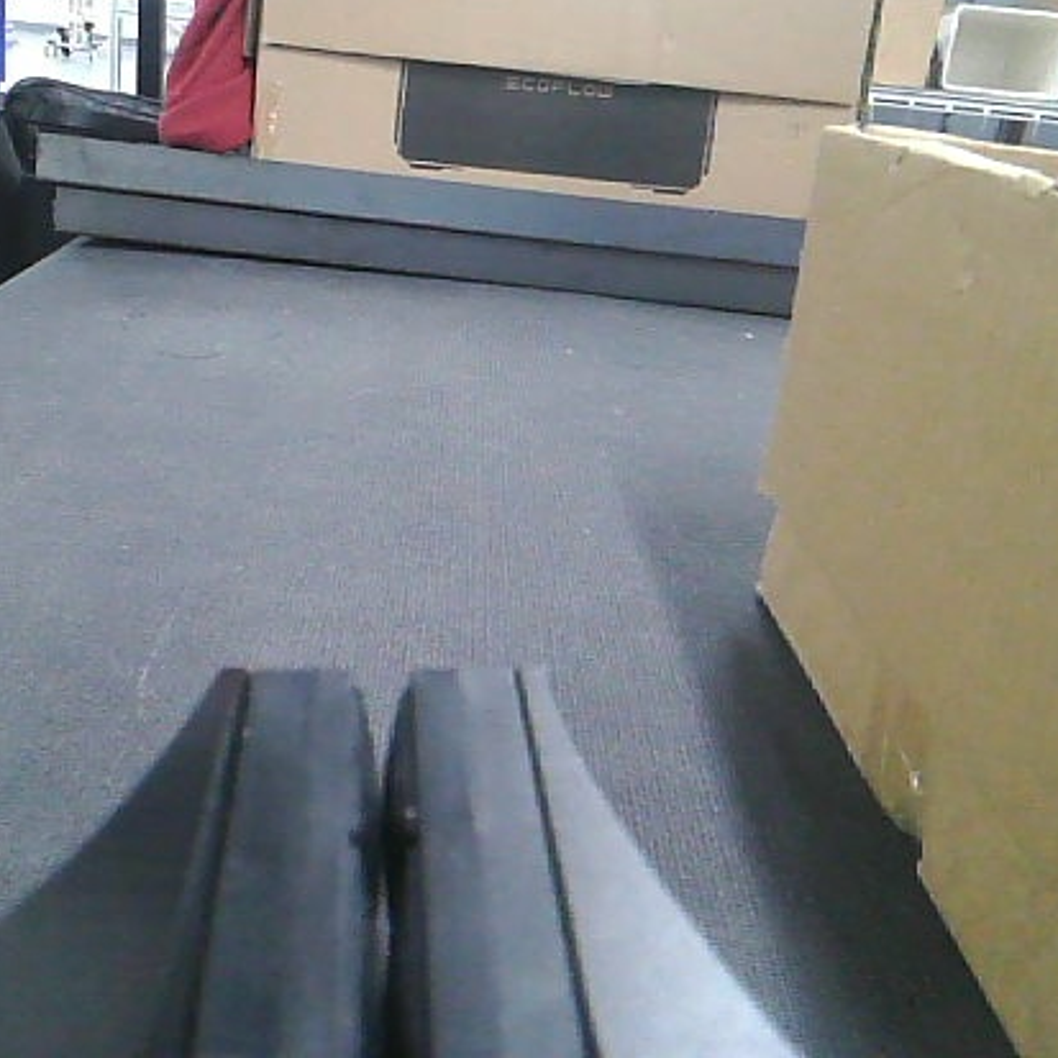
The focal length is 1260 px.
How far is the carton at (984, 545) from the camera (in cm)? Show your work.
Actual span ≈ 21.0 cm
Edges: (984, 154), (984, 990)
Span in the image = 990 − 154 = 836 px
Depth = focal length × actual span / span in the image = 1260 × 21.0 / 836 = 31.7 cm
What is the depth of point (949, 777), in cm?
33.6
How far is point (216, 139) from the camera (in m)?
0.948
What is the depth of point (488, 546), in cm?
53.9
